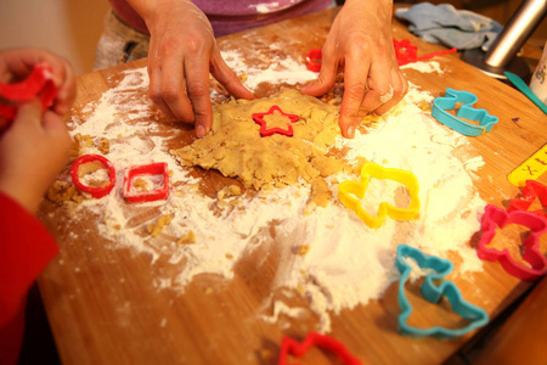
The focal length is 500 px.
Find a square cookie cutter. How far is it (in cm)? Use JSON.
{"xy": [146, 173], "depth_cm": 53.9}
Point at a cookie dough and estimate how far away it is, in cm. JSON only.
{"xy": [272, 150], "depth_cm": 54.9}
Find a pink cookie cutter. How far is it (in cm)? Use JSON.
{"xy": [275, 129], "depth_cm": 57.1}
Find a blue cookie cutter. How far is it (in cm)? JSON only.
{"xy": [434, 296], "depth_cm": 43.3}
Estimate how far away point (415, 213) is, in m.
0.50
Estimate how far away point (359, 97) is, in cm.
59.2
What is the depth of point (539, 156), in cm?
58.5
